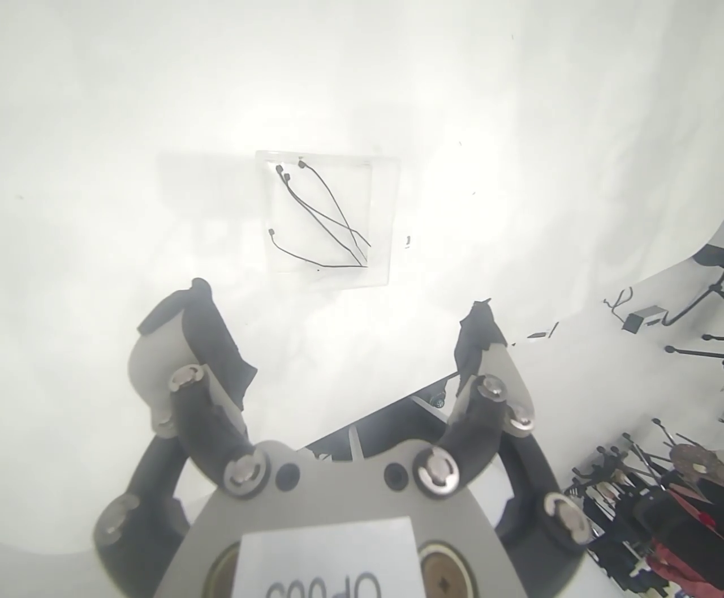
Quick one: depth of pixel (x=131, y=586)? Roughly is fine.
It's roughly 5cm from the lens.
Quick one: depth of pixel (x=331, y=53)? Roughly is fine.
It's roughly 17cm from the lens.
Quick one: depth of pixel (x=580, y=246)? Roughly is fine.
It's roughly 31cm from the lens.
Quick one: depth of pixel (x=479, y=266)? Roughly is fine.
It's roughly 28cm from the lens.
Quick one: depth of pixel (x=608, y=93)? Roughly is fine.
It's roughly 24cm from the lens.
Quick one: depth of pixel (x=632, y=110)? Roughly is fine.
It's roughly 26cm from the lens.
